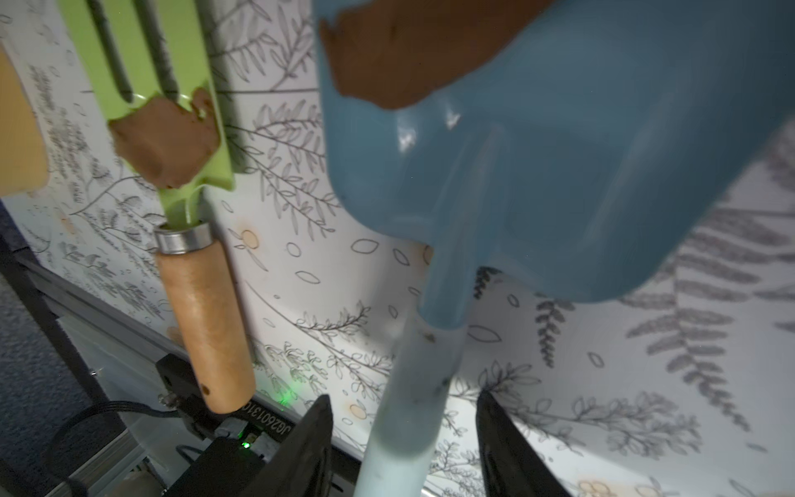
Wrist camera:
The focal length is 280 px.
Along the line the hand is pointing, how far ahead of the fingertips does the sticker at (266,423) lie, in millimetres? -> Estimated 44 millimetres.
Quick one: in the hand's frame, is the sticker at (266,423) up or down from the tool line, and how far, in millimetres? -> Shift 75 millimetres down.
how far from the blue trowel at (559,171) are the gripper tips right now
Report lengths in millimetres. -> I'd put it at 82 millimetres.
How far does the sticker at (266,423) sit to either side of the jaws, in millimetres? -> From here, 84 millimetres to the left.
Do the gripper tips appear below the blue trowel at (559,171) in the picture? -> Yes.
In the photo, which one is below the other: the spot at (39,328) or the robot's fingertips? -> In the photo, the robot's fingertips are below the spot at (39,328).
